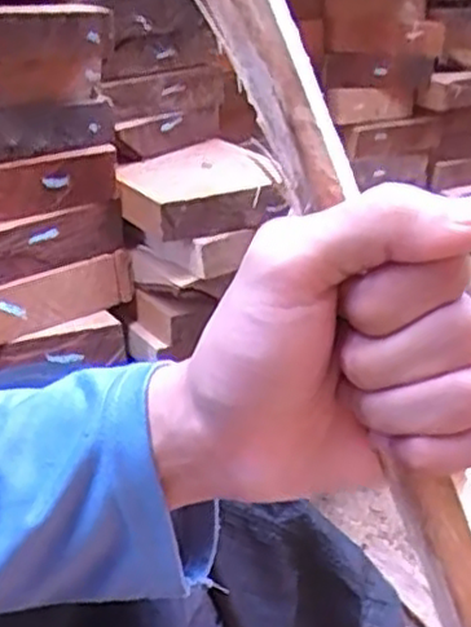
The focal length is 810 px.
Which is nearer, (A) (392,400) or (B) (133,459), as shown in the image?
(A) (392,400)

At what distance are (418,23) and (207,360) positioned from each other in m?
0.65

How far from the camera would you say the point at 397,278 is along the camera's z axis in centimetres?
22.8

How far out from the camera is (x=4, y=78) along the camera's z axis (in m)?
0.54

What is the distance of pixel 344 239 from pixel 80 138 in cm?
40.6

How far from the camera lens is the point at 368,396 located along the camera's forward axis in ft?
0.79

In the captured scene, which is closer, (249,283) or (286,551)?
(249,283)

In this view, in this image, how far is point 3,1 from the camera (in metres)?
0.53

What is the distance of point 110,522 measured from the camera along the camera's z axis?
29.0 cm

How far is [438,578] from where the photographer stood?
27.1cm

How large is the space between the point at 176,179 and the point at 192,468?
0.38 meters

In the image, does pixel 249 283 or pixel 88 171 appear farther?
pixel 88 171

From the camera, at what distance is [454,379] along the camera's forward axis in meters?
0.23

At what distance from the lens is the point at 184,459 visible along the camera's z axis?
267 mm

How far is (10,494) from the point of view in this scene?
0.29m

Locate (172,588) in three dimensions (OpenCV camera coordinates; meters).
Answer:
(-0.024, 0.108, 0.307)

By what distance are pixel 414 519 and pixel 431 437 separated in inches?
1.67

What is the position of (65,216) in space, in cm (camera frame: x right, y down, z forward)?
(-12.4, -7.0, 59.2)

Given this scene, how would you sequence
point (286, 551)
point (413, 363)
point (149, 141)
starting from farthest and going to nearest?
point (149, 141) → point (286, 551) → point (413, 363)

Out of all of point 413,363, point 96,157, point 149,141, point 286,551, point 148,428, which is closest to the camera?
point 413,363

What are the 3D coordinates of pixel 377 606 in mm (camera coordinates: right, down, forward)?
(103, 214, 577)

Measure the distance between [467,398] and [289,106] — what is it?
0.326 ft
